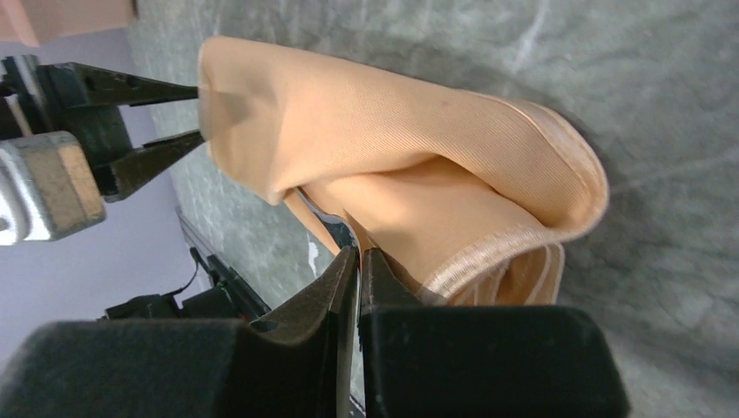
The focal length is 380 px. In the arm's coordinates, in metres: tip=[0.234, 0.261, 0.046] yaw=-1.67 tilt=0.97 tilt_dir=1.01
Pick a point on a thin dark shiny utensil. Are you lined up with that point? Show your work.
Thin dark shiny utensil: pixel (318, 212)
Where the gripper would land if it went straight down: (426, 226)
Gap right in the picture ≈ -0.052 m
Gap up in the picture ≈ -0.007 m (as if seen from straight overhead; perspective puts the point's pixel above the landing spot)
Picture right, in the arm's axes = (cos(yaw), sin(yaw)) = (cos(-1.67), sin(-1.67)) = (-0.099, -0.995)
Picture up, in the arm's axes = (-sin(yaw), cos(yaw)) = (0.995, -0.099)
Move = gap right × picture right + gap up × picture up = -0.052 × (-0.099, -0.995) + (-0.007) × (0.995, -0.099) = (-0.002, 0.052) m
Target = tip + move = (0.234, 0.261) + (-0.002, 0.052) = (0.232, 0.313) m
Distance to move = √((-0.002)² + 0.052²) = 0.052 m
Lined up (within 0.02 m)? 0.052 ≥ 0.02, so no
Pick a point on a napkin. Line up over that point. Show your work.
Napkin: pixel (392, 131)
Where the gripper would land if it went straight down: (426, 226)
Gap right in the picture ≈ 0.005 m (as if seen from straight overhead; perspective puts the point's pixel left of the landing spot)
Gap up in the picture ≈ 0.050 m
Picture right, in the arm's axes = (cos(yaw), sin(yaw)) = (cos(-1.67), sin(-1.67)) = (-0.099, -0.995)
Picture up, in the arm's axes = (-sin(yaw), cos(yaw)) = (0.995, -0.099)
Move = gap right × picture right + gap up × picture up = 0.005 × (-0.099, -0.995) + 0.050 × (0.995, -0.099) = (0.049, -0.010) m
Target = tip + move = (0.234, 0.261) + (0.049, -0.010) = (0.283, 0.251) m
Distance to move = √(0.049² + (-0.010)²) = 0.050 m
Lined up before the move (within 0.02 m)? 0.050 ≥ 0.02, so no
